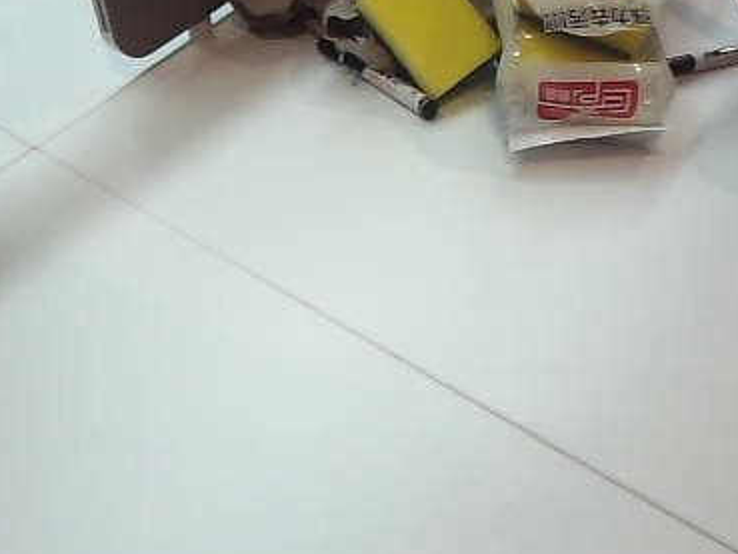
- estimated 3D distance, the surface at (691, 395) to the surface at (711, 221): 155 mm
- real distance the surface at (449, 339) to the surface at (425, 17): 294 mm
- the surface at (533, 65) depth estimate: 677 mm
- the surface at (533, 65) → the surface at (457, 113) length: 94 mm
- the surface at (425, 17) depth from viewpoint: 746 mm
- viewer distance to the surface at (457, 113): 757 mm
- the surface at (711, 221) compared to the surface at (691, 395), nearer: the surface at (691, 395)
